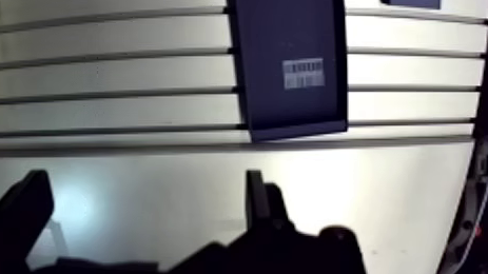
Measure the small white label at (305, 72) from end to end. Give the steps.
Actual span ≈ 5.1 cm
Edge pixels: (283, 75), (323, 71)
Span in the image = √((323 − 283)² + (75 − 71)²) = 40 px
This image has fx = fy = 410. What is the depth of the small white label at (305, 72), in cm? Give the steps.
Distance from the camera = focal length × actual span / span in the image = 410 × 5.1 / 40 = 52.3 cm
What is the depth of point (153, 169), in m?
0.53
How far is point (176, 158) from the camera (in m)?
0.53
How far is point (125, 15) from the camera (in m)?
0.47
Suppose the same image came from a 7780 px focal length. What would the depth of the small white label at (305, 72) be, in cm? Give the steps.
Distance from the camera = focal length × actual span / span in the image = 7780 × 5.1 / 40 = 992.0 cm
